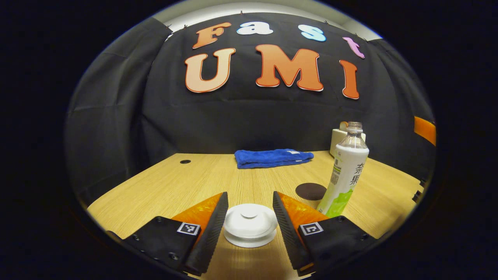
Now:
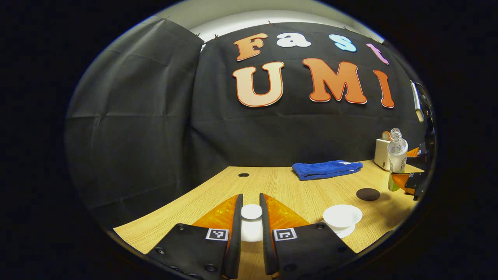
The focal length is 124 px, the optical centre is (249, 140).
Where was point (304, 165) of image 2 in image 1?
[246, 153]
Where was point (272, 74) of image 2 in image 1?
[221, 60]
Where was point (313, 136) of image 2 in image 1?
[257, 123]
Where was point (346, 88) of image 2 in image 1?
[300, 74]
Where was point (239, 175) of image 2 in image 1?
[180, 161]
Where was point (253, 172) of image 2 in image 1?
[196, 158]
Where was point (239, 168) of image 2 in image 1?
[185, 155]
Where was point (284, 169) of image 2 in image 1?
[228, 156]
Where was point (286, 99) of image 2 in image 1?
[231, 84]
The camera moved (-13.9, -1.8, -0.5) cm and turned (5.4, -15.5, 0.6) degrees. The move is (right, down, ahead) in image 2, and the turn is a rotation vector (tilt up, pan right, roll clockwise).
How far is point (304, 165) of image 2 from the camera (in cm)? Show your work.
In image 1: (246, 153)
Lens distortion: too large to triangulate
Depth by eye ≈ 58.9 cm
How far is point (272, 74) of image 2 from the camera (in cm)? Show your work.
In image 1: (221, 60)
Lens distortion: too large to triangulate
Depth by eye ≈ 63.7 cm
